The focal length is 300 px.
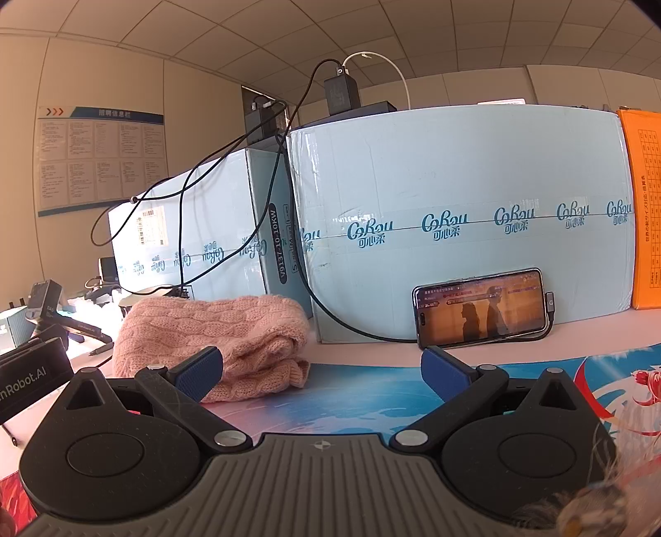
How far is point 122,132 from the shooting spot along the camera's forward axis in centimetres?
183.6

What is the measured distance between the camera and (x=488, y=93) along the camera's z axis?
302.7cm

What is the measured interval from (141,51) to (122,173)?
1.191 m

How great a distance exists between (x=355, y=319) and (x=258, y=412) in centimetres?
17.2

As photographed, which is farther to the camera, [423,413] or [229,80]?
[229,80]

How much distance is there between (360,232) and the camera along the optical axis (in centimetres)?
35.7

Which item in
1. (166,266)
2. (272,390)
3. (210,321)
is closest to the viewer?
(272,390)

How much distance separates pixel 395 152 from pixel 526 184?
163mm

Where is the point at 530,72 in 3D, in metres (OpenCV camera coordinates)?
(2.739, -2.630, 2.631)

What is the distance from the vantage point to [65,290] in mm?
1476

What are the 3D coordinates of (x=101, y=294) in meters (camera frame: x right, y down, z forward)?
(-0.599, 0.052, 0.694)

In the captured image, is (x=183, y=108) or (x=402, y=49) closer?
(x=183, y=108)

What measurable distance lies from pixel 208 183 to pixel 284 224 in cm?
13.6

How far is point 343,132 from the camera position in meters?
0.338

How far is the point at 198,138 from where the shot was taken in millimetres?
2588

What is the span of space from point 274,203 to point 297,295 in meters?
0.150

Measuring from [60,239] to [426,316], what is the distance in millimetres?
2125

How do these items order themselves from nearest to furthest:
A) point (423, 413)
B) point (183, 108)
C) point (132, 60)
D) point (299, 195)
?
point (423, 413), point (299, 195), point (132, 60), point (183, 108)

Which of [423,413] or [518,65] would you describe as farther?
[518,65]

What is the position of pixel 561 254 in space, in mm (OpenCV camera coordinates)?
(296, -26, 290)

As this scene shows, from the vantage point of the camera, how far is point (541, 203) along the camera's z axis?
0.942 ft

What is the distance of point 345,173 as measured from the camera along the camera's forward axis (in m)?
0.348

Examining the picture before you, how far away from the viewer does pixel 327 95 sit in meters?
0.402
